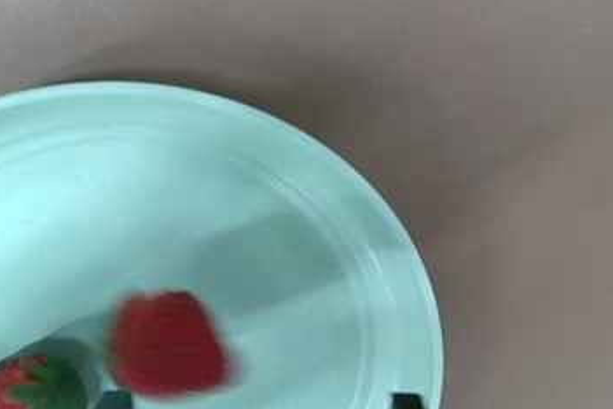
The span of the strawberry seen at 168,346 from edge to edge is 1.3in.
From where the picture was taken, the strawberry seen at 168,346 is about 7.6in away.
